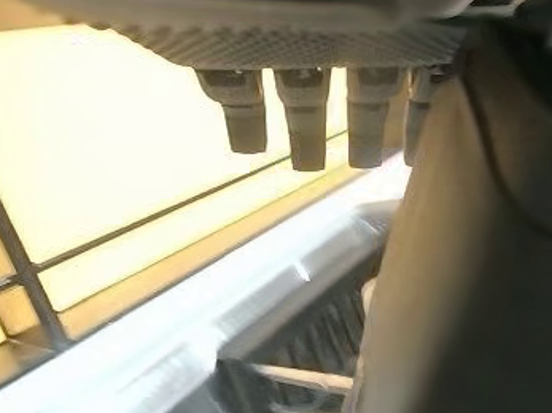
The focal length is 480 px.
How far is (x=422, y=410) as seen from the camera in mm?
70

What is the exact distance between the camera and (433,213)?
6.1 cm

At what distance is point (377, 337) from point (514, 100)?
4.4cm

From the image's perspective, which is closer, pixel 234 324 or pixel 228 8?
pixel 228 8

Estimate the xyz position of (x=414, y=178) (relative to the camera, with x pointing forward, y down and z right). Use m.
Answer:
(0.068, -0.004, 0.020)

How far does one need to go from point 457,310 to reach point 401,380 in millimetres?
18

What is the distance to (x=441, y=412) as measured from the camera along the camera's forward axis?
0.07 m

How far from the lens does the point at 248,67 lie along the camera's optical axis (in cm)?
8.7

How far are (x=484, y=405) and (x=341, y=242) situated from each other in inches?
16.33

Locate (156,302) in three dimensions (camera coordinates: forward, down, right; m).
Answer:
(0.413, 0.078, -0.094)

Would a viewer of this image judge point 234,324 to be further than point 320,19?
Yes

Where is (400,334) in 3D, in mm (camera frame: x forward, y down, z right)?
(71, 19, 19)

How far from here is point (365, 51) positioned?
7.4 cm

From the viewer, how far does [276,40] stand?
7.2cm

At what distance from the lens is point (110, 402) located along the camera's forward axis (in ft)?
1.10

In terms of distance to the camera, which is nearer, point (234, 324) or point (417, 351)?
point (417, 351)

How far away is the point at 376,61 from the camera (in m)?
0.08

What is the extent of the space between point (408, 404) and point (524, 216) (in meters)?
0.04

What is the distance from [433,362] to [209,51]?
5.8 cm

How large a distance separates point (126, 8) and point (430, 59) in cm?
4.4

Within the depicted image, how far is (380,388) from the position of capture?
0.08 m
